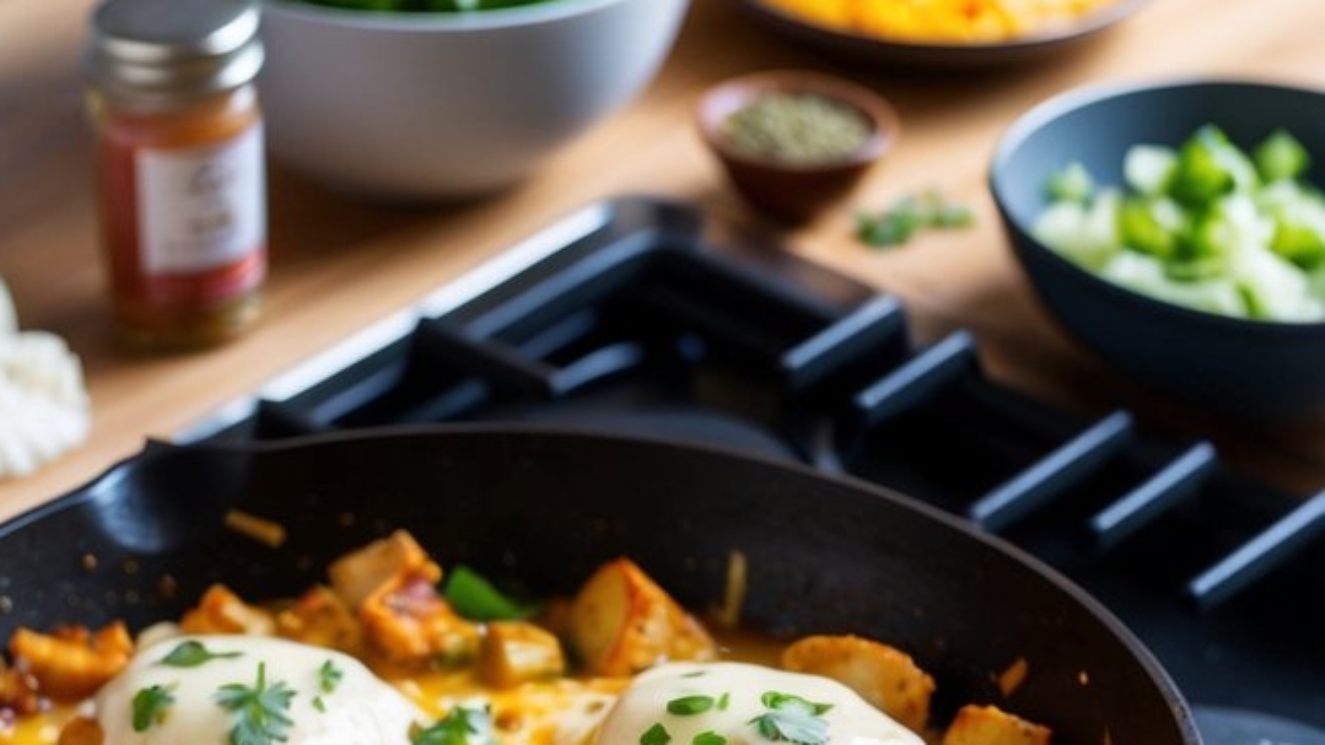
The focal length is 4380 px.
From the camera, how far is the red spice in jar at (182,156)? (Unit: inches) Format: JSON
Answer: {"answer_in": 47.9}
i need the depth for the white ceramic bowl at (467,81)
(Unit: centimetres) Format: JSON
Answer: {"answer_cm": 127.4}
